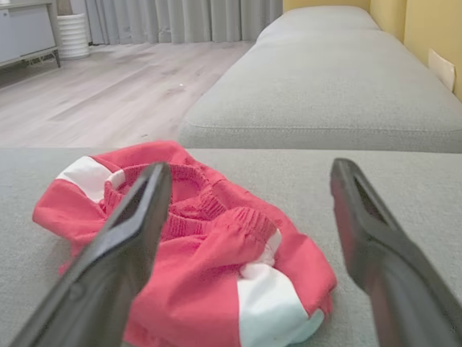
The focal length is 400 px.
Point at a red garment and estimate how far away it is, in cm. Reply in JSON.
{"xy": [231, 301], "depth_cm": 20.0}
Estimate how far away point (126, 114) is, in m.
1.90
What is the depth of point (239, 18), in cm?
386.6
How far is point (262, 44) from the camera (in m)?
1.40
